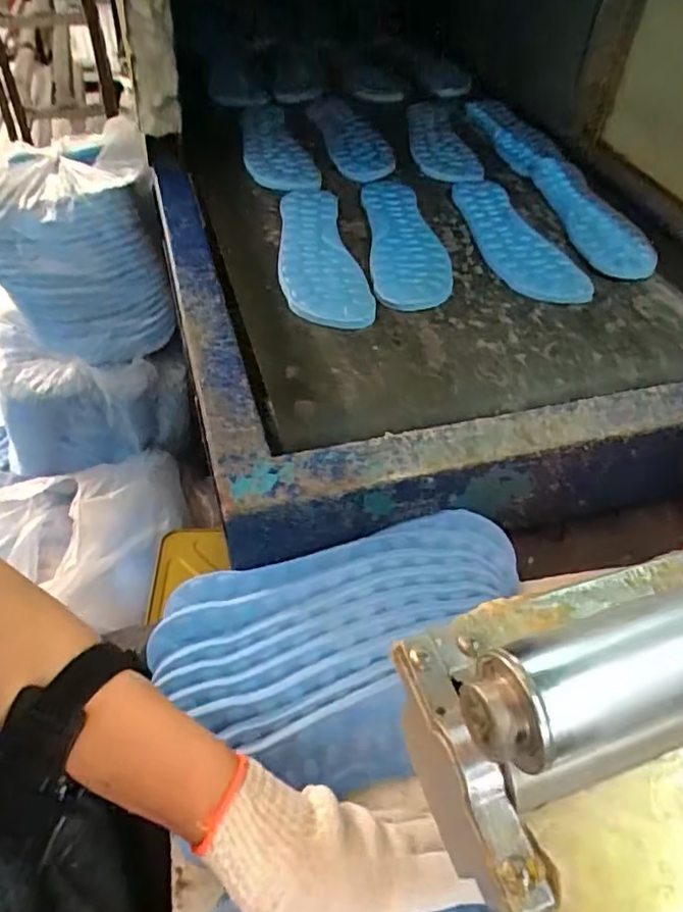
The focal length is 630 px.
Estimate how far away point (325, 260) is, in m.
0.64
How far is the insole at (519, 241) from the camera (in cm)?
71.6
